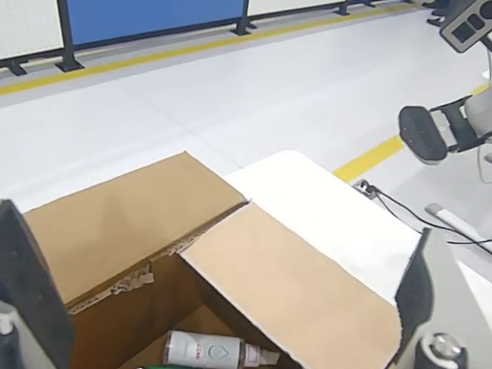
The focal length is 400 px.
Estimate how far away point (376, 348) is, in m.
0.36
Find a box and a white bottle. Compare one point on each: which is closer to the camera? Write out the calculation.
Box: pixel (154, 250), depth: about 41.7 cm
White bottle: pixel (195, 351), depth: about 46.6 cm
Compare the depths: 41.7 < 46.6
Closer: box
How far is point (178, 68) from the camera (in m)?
2.67
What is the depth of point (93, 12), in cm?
243.3
